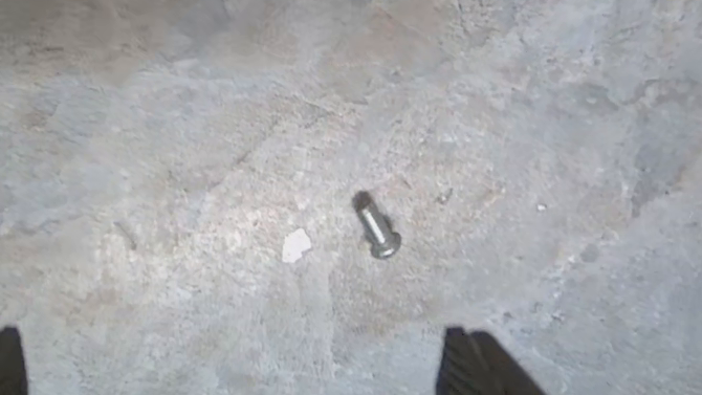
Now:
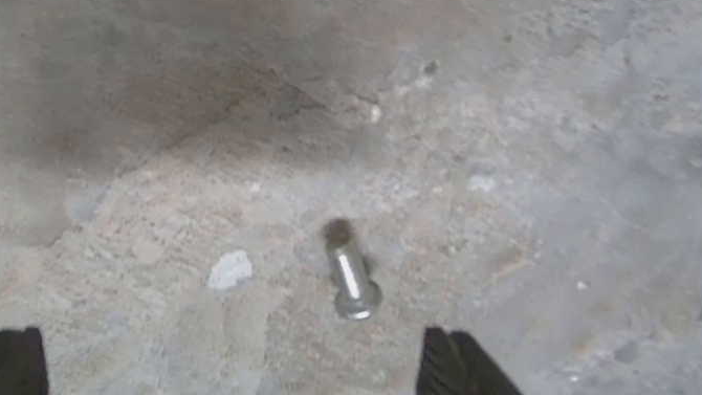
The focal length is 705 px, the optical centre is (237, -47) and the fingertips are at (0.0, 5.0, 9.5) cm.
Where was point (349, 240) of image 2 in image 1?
[370, 204]
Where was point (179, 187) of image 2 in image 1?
[250, 190]
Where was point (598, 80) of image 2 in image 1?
[507, 57]
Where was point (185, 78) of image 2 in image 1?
[240, 112]
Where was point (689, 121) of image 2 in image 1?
[576, 72]
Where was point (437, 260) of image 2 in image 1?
[435, 208]
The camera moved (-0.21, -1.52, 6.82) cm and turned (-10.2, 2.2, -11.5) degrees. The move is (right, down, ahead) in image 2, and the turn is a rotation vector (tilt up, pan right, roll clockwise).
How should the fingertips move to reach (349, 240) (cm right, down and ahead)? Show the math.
Match in image 1: (370, 204)
Lens distortion: small
With the camera's turn undone = (370, 204) rotated by (10.2, -2.2, 11.5) degrees = (299, 87)
Shift in y = 87 - 240 = -153 px
Pixels from centre = 87 - (-47) = 134 px
Depth = (focal length * move down - pixels from centre * move ahead) / shift = (705 * (-1.52) - 134 * 6.82) / (-153) = (-1071.6 - 913.88) / (-153) = -1985.48 / (-153) = 13.0 cm
Right of the camera: about 2.1 cm
Down from the camera: about 4.9 cm
Offset = (right, down, depth) - fingertips = (2.1, 4.9, 13.0) - (0.0, 5.0, 9.5) = (2.1, -0.1, 3.5) cm
If I closed now, would that point be between the fingertips? no
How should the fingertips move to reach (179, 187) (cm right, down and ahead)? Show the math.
Match in image 1: (250, 190)
Lens distortion: small
With the camera's turn undone = (250, 190) rotated by (10.2, -2.2, 11.5) degrees = (190, 53)
Shift in y = 53 - 187 = -134 px
Pixels from centre = 53 - (-47) = 100 px
Depth = (focal length * move down - pixels from centre * move ahead) / shift = (705 * (-1.52) - 100 * 6.82) / (-134) = (-1071.6 - 682) / (-134) = -1753.6 / (-134) = 13.1 cm
Right of the camera: about -1.1 cm
Down from the camera: about 4.0 cm
Offset = (right, down, depth) - fingertips = (-1.1, 4.0, 13.1) - (0.0, 5.0, 9.5) = (-1.1, -1.0, 3.6) cm
If I closed now, would that point be between the fingertips? no
